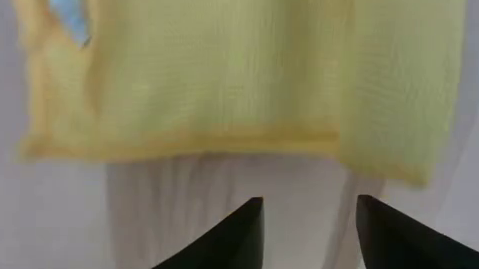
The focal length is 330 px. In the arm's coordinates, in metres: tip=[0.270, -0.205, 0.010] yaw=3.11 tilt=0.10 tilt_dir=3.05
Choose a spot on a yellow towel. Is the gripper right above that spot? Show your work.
Yellow towel: at (237, 61)
Going straight down, the gripper lands at: (298, 183)
Gap right in the picture ~ -0.022 m
Gap up in the picture ~ 0.047 m
Picture right, in the arm's axes = (cos(yaw), sin(yaw)) = (cos(3.11), sin(3.11)) = (-1.000, 0.032)
Picture up, in the arm's axes = (-sin(yaw), cos(yaw)) = (-0.032, -1.000)
Move = gap right * picture right + gap up * picture up = -0.022 * (-1.000, 0.032) + 0.047 * (-0.032, -1.000) = (0.020, -0.048) m
New position = tip + move = (0.270, -0.205) + (0.020, -0.048) = (0.290, -0.253) m
Distance to move = sqrt(0.020**2 + (-0.048)**2) = 0.052 m
Lined up (within 0.02 m)? 0.052 >= 0.02, so no
